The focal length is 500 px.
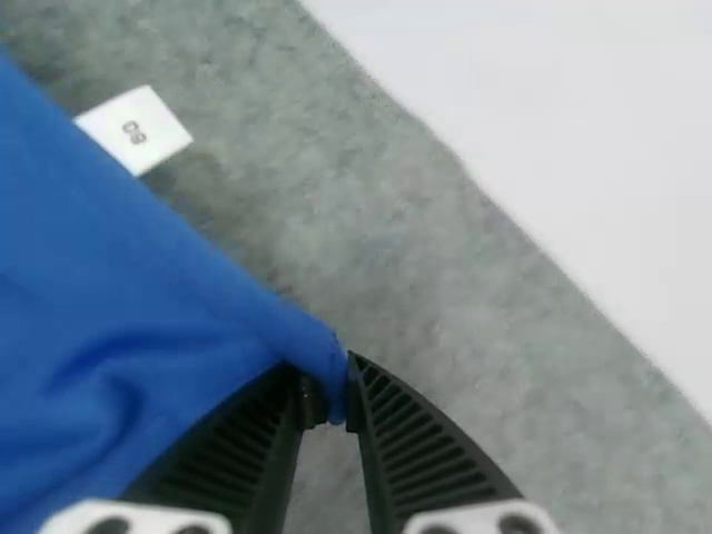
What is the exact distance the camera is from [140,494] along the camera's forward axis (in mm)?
78

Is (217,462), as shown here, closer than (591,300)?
Yes

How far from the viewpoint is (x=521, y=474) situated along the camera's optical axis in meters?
0.219

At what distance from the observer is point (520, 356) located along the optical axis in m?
0.233

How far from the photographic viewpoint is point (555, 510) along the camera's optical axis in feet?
0.744

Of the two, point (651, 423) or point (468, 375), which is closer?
point (468, 375)

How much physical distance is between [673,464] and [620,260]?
121 mm

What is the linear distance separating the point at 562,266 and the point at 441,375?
10.2cm

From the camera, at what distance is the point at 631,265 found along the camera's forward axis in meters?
0.272

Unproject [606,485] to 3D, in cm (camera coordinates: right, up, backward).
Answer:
(11.9, -10.8, -24.9)

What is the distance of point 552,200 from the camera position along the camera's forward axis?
25.9 centimetres

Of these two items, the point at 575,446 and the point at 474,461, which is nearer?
the point at 474,461

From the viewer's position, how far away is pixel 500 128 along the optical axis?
241mm

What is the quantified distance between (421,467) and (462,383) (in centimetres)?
12.8

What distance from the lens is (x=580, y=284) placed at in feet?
0.877

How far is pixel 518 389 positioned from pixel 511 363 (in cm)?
1.2

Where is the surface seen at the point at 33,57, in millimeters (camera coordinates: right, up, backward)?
(-97, 62, -146)
